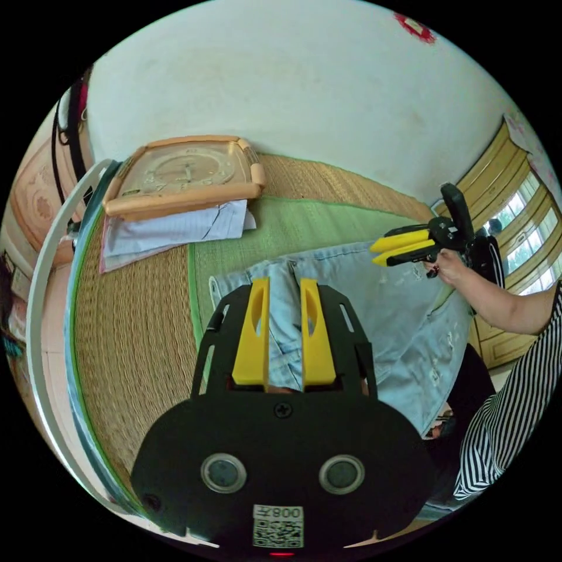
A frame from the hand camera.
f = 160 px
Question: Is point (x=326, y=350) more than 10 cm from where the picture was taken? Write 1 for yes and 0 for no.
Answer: 0

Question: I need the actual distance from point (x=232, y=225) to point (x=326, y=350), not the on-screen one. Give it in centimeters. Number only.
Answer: 29.4

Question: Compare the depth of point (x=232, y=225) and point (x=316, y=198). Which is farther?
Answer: point (x=316, y=198)

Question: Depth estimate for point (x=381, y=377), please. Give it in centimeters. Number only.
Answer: 26.1

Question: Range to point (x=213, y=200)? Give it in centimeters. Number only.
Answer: 27.9

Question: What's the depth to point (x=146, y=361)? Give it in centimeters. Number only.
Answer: 18.6

